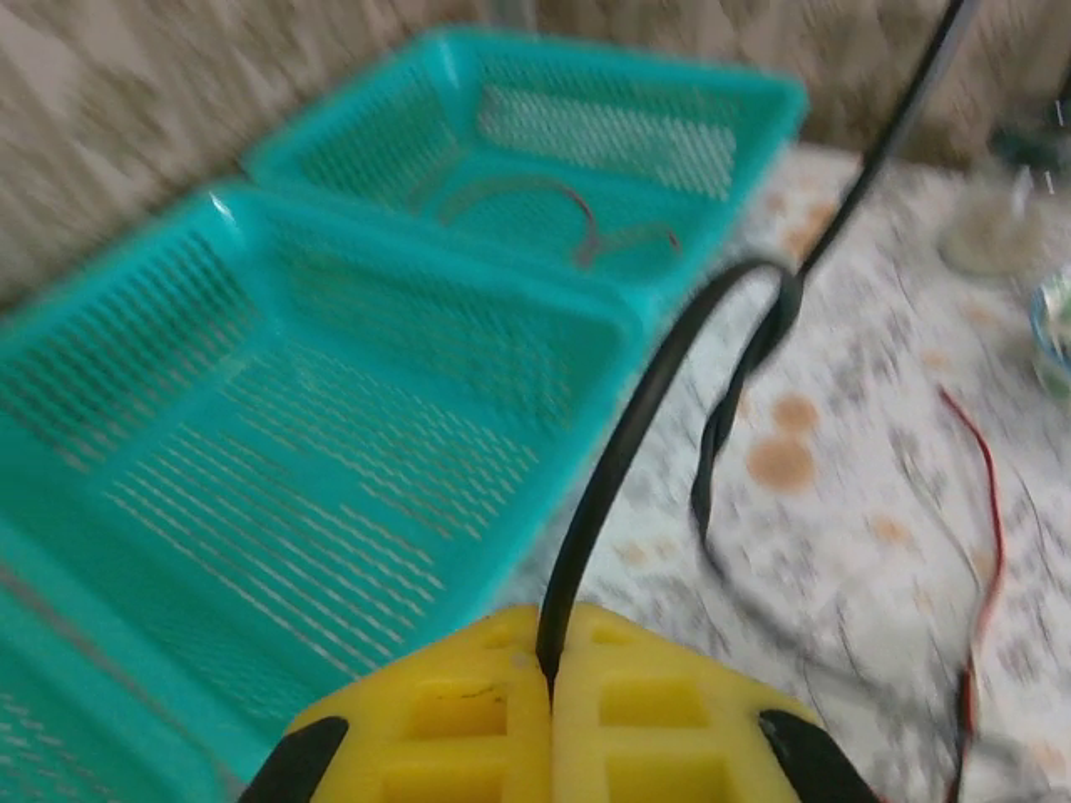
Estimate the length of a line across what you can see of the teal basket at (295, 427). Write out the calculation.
Actual size: about 25.6 cm
Opposite edges: (91, 642), (439, 252)
Size in pixels = sqrt((439 - 91)^2 + (642 - 252)^2) = 523 px
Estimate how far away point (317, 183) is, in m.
0.534
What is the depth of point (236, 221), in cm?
46.8
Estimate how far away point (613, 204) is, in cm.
57.0
